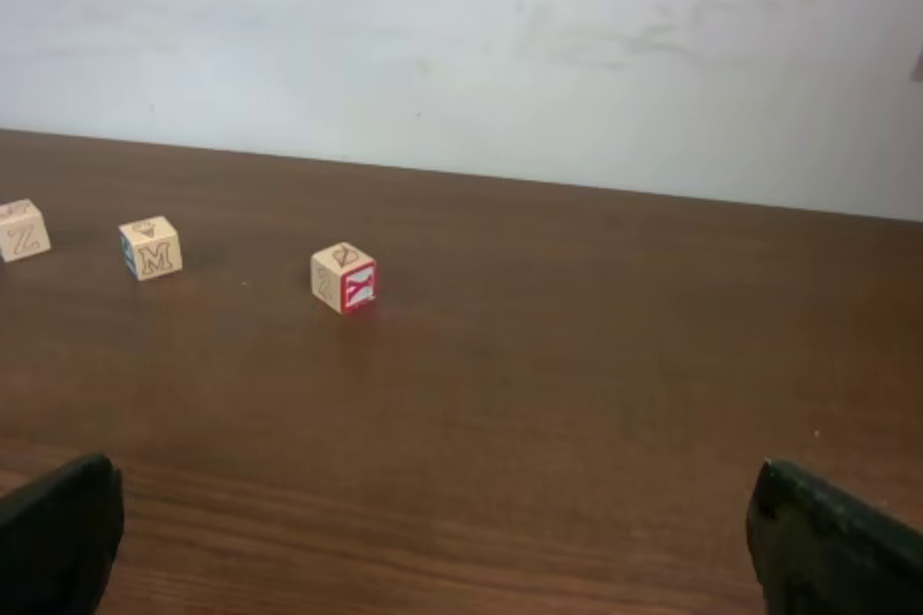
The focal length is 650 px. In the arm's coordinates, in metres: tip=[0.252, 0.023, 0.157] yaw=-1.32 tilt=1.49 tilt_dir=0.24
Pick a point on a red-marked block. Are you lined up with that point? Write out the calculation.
Red-marked block: at (343, 275)
Where the gripper would land, going straight down: below the image
Gap right in the image ≈ -0.049 m
Gap up in the image ≈ 0.279 m
Image right, in the arm's axes = (cos(yaw), sin(yaw)) = (cos(-1.32), sin(-1.32)) = (0.248, -0.969)
Image up, in the arm's axes = (-sin(yaw), cos(yaw)) = (0.969, 0.248)
Move = gap right × image right + gap up × image up = -0.049 × (0.248, -0.969) + 0.279 × (0.969, 0.248) = (0.258, 0.117) m
New position = tip + move = (0.252, 0.023) + (0.258, 0.117) = (0.510, 0.140) m
Length of the move = √(0.258² + 0.117²) = 0.283 m
Lined up (within 0.02 m)? 0.283 ≥ 0.02, so no
